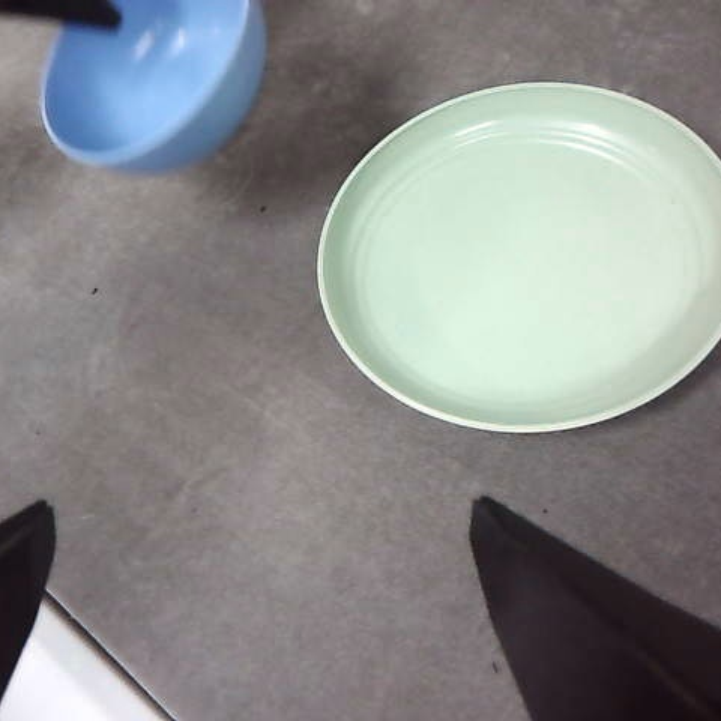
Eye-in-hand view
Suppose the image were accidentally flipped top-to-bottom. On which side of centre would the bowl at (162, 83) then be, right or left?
left

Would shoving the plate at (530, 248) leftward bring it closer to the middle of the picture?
yes

